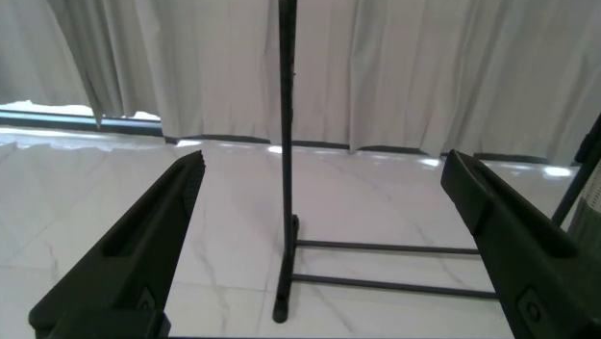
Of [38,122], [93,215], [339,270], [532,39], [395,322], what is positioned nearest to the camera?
[395,322]

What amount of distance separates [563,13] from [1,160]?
2.523 meters

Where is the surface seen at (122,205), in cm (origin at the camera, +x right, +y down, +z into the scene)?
(-67.8, 13.8, 118.3)

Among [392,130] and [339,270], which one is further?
[392,130]

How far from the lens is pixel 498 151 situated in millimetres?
1601

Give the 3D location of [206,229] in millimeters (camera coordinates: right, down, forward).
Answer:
(-334, 215, 1110)

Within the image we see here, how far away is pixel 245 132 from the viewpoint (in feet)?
5.416

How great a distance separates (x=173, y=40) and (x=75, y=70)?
479 millimetres

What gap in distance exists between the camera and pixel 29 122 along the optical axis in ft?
5.477

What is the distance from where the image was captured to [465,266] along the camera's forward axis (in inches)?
39.89

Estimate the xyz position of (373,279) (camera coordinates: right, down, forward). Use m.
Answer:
(0.226, 0.339, 0.956)

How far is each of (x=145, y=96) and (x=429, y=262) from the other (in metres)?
1.507

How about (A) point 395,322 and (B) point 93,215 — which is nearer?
(A) point 395,322

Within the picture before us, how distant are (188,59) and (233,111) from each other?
1.044ft

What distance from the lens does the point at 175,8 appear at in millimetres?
1352

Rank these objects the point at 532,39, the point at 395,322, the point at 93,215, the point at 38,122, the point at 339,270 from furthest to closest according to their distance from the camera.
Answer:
the point at 38,122
the point at 532,39
the point at 93,215
the point at 339,270
the point at 395,322

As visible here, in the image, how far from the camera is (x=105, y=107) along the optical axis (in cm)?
159.8

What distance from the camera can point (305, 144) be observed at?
1653 mm

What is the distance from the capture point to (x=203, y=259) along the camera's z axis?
994 millimetres

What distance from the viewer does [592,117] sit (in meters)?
1.453

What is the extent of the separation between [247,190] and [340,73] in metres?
0.709

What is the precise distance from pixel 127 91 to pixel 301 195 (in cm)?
103.6

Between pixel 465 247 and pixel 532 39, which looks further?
pixel 532 39
